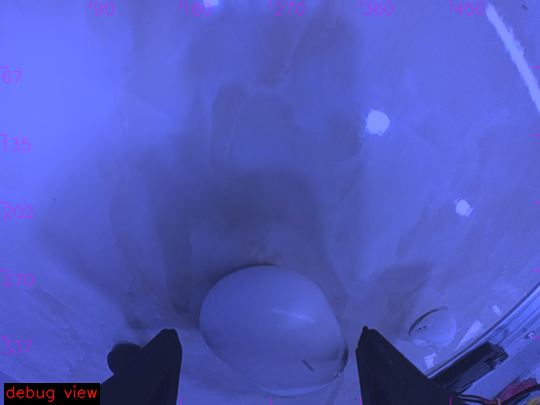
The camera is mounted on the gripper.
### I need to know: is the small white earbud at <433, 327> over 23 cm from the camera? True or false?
false

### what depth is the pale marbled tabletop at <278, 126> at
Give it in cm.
I'd estimate 7 cm.

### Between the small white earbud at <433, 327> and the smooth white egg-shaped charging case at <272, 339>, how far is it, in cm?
About 9 cm.

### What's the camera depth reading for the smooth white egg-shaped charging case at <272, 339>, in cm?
About 7 cm from the camera.

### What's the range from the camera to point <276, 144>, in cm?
Estimated at 7 cm.

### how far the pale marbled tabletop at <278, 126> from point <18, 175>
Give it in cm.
Roughly 8 cm.

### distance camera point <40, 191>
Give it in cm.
Point <40, 191> sits about 7 cm away.

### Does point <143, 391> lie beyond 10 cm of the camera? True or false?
false

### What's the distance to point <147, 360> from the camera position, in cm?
7 cm, roughly.

